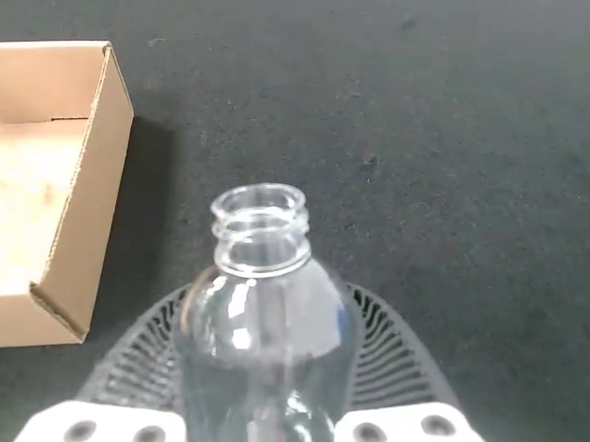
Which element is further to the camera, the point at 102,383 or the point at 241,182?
the point at 241,182

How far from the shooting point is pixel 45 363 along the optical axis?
18.1 cm

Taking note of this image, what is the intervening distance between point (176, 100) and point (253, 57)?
63 mm

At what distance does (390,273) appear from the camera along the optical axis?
20.5cm

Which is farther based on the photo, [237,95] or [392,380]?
[237,95]

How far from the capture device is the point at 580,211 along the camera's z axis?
22.5 centimetres

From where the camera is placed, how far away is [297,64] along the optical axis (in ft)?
0.941

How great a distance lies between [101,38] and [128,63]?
4.0 centimetres

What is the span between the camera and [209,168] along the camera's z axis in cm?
24.1

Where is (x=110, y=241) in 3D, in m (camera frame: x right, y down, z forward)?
(-0.092, 0.010, 0.215)

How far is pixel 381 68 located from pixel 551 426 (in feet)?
0.715

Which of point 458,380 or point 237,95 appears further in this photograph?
point 237,95

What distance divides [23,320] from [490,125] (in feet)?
0.836

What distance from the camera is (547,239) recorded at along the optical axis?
0.705 ft

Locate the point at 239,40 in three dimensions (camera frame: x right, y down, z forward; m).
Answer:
(-0.040, -0.128, 0.304)

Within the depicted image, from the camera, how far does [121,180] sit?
0.778 feet

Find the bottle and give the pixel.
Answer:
(263,278)

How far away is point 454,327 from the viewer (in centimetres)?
19.2
